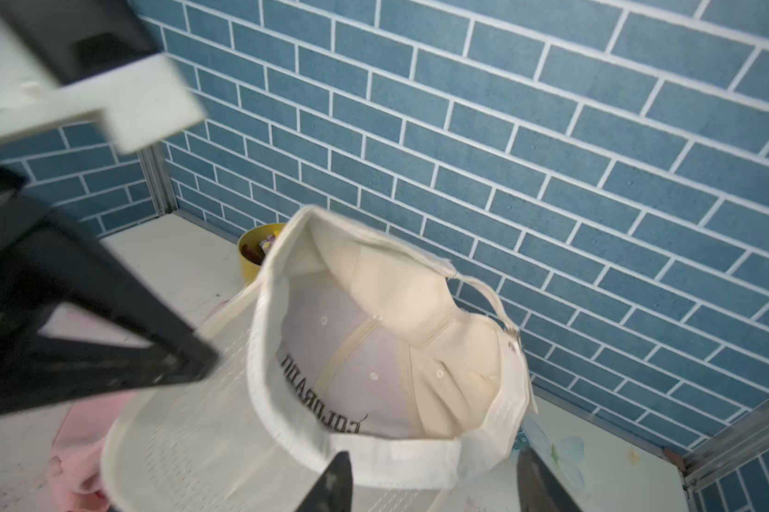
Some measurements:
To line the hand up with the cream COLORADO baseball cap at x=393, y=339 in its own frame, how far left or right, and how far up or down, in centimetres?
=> The in-plane displacement from the gripper axis to the cream COLORADO baseball cap at x=393, y=339 amounts to 3.3 centimetres left and 8.2 centimetres down.
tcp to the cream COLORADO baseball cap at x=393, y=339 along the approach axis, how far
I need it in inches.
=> Counting only the direction the gripper points, the cream COLORADO baseball cap at x=393, y=339 is ahead of the jaw tips by 6.7 inches.
